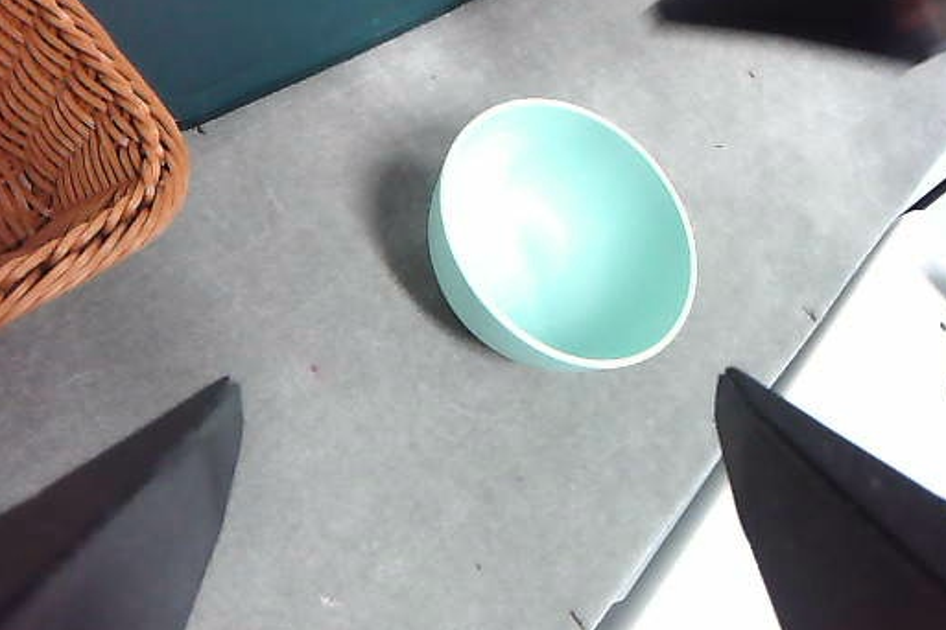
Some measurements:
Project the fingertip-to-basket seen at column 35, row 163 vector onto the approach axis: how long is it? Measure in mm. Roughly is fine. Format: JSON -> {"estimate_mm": 177}
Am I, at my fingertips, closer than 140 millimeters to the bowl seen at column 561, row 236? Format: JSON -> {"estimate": false}
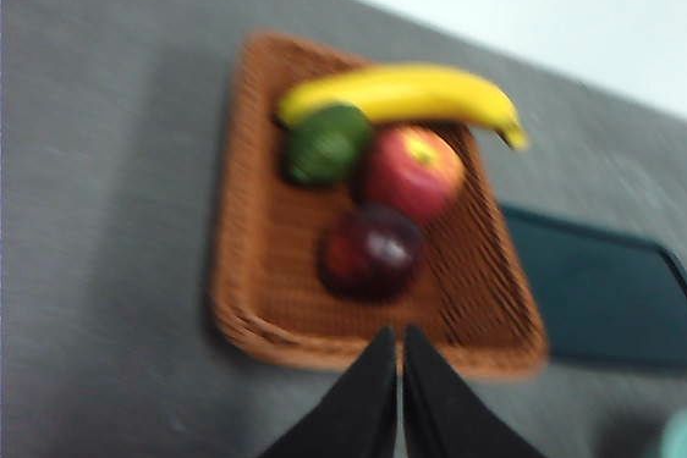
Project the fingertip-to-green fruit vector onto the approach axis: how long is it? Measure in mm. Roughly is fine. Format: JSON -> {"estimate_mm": 269}
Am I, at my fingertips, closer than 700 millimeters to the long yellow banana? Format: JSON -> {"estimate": true}
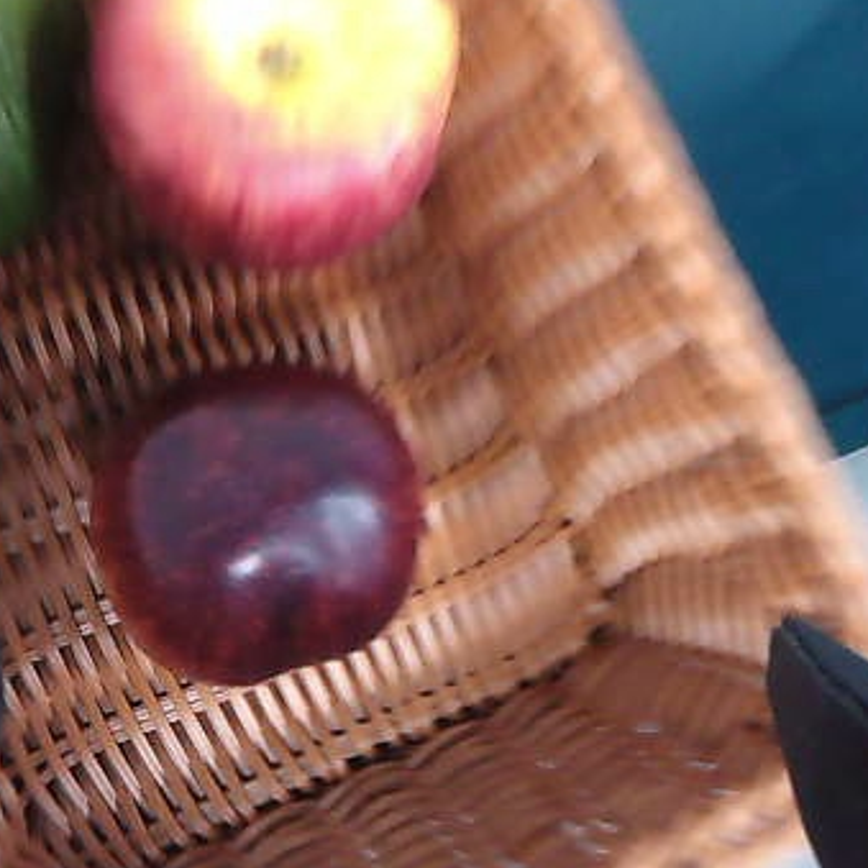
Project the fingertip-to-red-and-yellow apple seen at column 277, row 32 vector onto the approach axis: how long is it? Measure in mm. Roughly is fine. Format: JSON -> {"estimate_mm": 112}
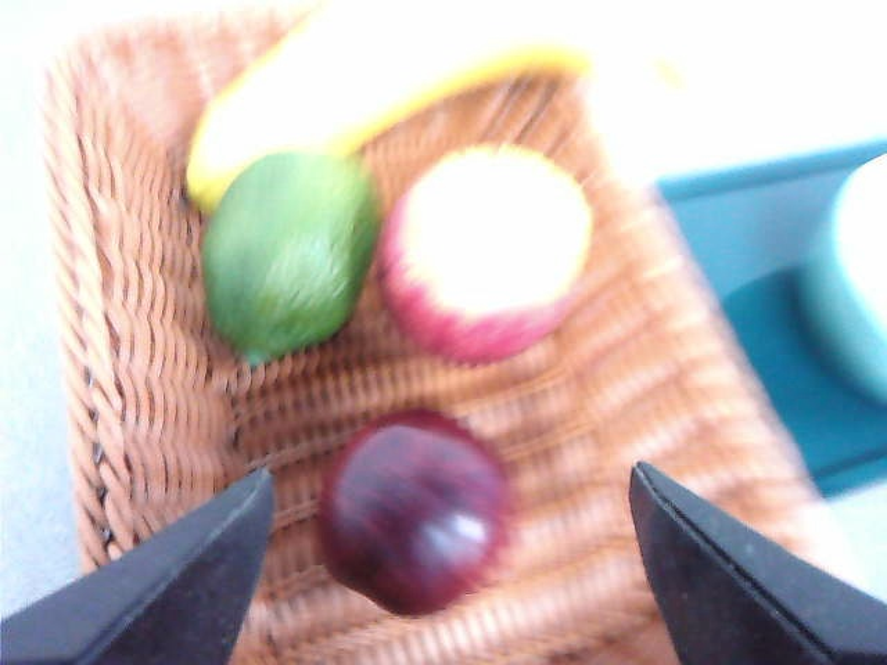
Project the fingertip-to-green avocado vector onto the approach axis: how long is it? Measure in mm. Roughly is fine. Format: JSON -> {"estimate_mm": 101}
